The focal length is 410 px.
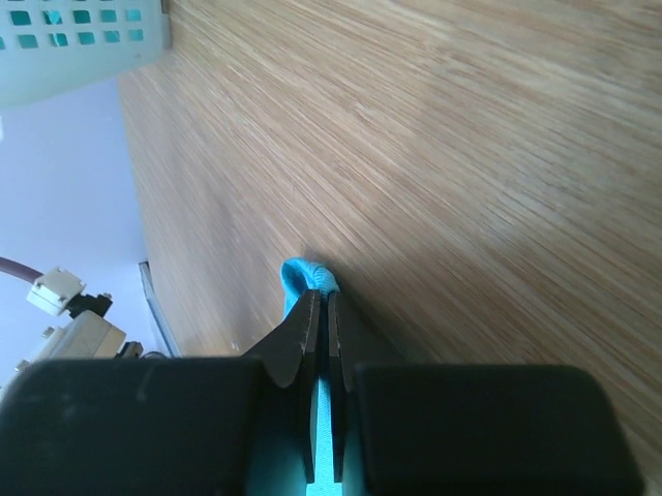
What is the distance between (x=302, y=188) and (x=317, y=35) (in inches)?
2.25

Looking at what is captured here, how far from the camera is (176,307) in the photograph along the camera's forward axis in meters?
0.52

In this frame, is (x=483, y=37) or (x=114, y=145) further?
(x=114, y=145)

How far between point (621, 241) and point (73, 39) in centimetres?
25.9

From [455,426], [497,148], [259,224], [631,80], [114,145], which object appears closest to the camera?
[455,426]

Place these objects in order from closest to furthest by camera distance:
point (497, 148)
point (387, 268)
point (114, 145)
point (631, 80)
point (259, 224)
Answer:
point (631, 80), point (497, 148), point (387, 268), point (259, 224), point (114, 145)

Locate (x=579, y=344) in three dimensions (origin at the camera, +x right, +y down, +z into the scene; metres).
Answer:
(0.053, 0.021, 0.085)

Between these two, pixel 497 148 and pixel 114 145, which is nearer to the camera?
pixel 497 148

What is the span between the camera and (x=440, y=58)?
9.5 centimetres

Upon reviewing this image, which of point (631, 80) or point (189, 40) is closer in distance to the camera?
point (631, 80)

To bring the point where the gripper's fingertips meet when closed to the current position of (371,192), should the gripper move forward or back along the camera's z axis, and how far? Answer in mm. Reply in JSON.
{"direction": "back", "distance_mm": 20}

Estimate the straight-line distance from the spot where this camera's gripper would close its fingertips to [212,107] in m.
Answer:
0.14

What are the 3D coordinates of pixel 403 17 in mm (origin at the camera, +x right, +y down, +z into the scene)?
(18, -58, 100)

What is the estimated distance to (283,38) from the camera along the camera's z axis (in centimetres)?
14.7

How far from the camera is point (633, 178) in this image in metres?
0.07

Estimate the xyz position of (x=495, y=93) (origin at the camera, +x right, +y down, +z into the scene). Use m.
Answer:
(0.035, -0.033, 0.086)

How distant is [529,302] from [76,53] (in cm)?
25.1

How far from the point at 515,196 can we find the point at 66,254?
732 mm

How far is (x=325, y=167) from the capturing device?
14.8cm

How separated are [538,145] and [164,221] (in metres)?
0.42

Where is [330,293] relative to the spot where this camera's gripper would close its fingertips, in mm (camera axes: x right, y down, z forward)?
(2, -1, -5)

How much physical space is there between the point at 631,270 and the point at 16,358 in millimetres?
924

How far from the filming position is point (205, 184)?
27.7 centimetres

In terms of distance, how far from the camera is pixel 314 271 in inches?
6.33

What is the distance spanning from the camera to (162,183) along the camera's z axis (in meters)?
0.39

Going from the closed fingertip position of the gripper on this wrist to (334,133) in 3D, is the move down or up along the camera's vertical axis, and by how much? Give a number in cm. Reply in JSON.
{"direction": "up", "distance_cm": 5.7}

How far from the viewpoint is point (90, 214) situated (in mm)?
627
